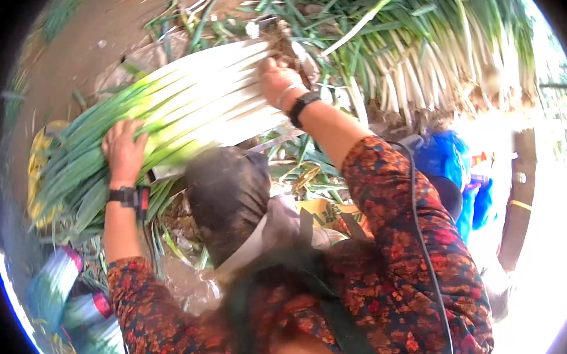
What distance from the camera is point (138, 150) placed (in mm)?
301

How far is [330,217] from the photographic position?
0.526 m

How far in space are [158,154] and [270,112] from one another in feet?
0.871

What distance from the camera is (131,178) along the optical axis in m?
0.283

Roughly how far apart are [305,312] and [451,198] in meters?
0.411

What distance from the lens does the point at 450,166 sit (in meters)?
0.542

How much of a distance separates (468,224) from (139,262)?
1096mm

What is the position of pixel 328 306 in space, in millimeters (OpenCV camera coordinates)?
(51, 148, 188)

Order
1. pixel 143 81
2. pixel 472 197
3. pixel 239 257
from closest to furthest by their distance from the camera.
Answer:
pixel 239 257, pixel 143 81, pixel 472 197

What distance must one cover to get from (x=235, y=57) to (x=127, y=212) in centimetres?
39.2

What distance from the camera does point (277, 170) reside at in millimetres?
718

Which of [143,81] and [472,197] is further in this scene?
[472,197]

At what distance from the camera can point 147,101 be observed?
33.3 centimetres

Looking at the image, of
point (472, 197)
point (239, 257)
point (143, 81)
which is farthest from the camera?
point (472, 197)

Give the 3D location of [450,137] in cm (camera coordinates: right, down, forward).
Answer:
(67.5, -16.6, 58.5)

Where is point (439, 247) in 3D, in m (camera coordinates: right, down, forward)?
(0.147, 0.066, 0.136)

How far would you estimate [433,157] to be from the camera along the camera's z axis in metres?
0.626

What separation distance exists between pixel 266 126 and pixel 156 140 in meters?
0.253

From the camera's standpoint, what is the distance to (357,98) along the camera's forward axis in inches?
27.69

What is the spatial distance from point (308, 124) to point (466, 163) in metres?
0.808

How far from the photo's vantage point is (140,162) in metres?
0.307
